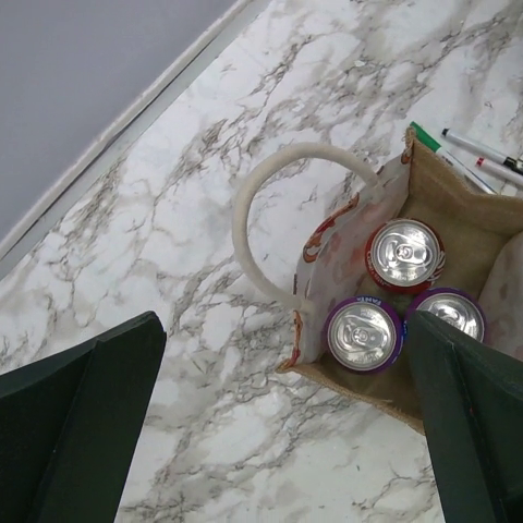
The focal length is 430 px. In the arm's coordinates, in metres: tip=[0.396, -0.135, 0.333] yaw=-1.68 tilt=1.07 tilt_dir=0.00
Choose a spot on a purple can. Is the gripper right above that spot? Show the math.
Purple can: at (364, 329)
Spot straight below the gripper: (341, 336)
Offset right in the image ≈ 0.018 m
Offset up in the image ≈ 0.005 m
Image right, in the arm's axes = (cos(yaw), sin(yaw)) = (cos(-1.68), sin(-1.68)) = (-0.109, -0.994)
Image up, in the arm's axes = (-sin(yaw), cos(yaw)) = (0.994, -0.109)
Move = offset right × image right + offset up × image up = 0.018 × (-0.109, -0.994) + 0.005 × (0.994, -0.109) = (0.003, -0.018) m
Goal = tip + move = (0.396, -0.135) + (0.003, -0.018) = (0.399, -0.153) m
Length of the move = √(0.003² + (-0.018)²) = 0.018 m
Lined up (within 0.02 m)? 0.018 < 0.02, so yes
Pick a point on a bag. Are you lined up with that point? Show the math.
Bag: at (508, 253)
Spot straight below the gripper: (341, 336)
Offset right in the image ≈ 0.148 m
Offset up in the image ≈ 0.075 m
Image right, in the arm's axes = (cos(yaw), sin(yaw)) = (cos(-1.68), sin(-1.68)) = (-0.109, -0.994)
Image up, in the arm's axes = (-sin(yaw), cos(yaw)) = (0.994, -0.109)
Move = offset right × image right + offset up × image up = 0.148 × (-0.109, -0.994) + 0.075 × (0.994, -0.109) = (0.058, -0.155) m
Goal = tip + move = (0.396, -0.135) + (0.058, -0.155) = (0.454, -0.290) m
Length of the move = √(0.058² + (-0.155)²) = 0.165 m
Lined up (within 0.02 m)? 0.165 ≥ 0.02, so no
